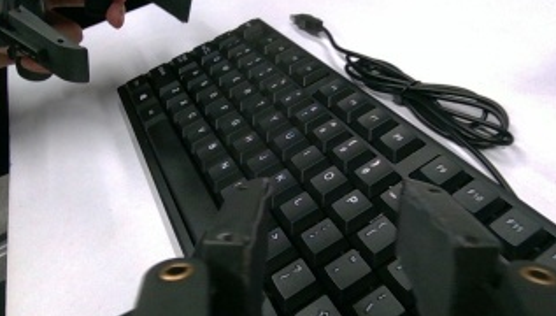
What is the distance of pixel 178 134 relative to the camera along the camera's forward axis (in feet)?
0.784

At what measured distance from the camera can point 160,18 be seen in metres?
0.418

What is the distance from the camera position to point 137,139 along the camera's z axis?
0.250 metres

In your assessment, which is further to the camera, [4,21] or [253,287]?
[4,21]

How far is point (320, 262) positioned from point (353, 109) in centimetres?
9.1

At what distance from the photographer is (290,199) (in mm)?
177

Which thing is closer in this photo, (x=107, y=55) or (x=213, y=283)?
(x=213, y=283)

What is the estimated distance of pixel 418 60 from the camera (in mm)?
263

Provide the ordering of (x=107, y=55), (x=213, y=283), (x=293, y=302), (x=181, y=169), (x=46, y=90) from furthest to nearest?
(x=107, y=55), (x=46, y=90), (x=181, y=169), (x=293, y=302), (x=213, y=283)

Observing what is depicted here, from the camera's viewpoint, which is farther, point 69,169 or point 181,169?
point 69,169

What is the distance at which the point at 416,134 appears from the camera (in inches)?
7.33

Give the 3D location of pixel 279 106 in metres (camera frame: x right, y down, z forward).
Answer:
(0.001, -0.031, 0.231)

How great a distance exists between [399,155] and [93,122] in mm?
234

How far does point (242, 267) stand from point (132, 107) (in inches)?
9.27

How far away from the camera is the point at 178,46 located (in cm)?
36.0

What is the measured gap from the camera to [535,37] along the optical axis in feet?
0.825

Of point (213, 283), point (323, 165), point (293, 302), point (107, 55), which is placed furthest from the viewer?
point (107, 55)

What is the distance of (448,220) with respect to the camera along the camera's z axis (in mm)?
76

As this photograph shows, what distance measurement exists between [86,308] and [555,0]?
14.35 inches

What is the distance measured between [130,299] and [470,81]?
22.9 centimetres

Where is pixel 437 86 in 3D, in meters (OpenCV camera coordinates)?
(0.093, -0.041, 0.219)

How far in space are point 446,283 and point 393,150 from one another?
0.113m

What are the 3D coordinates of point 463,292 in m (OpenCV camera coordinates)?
(0.035, 0.025, 0.068)
